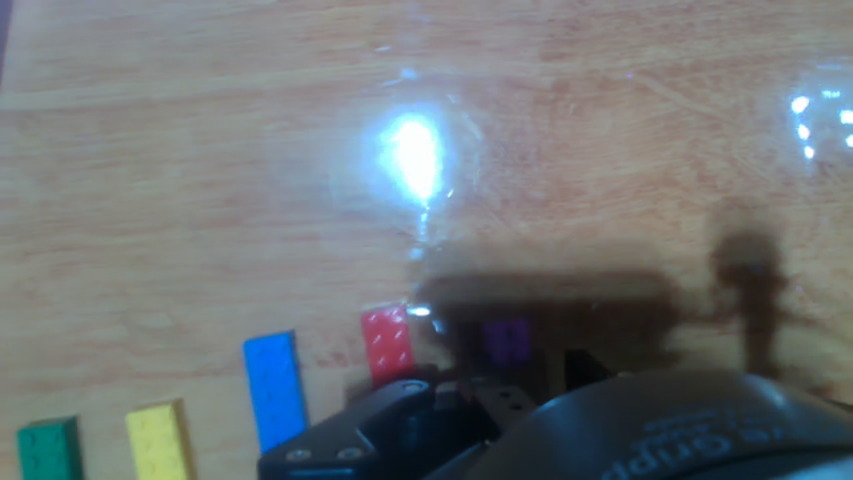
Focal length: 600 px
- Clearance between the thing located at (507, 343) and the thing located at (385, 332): 3 cm
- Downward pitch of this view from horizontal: 89 degrees
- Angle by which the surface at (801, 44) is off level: 0 degrees
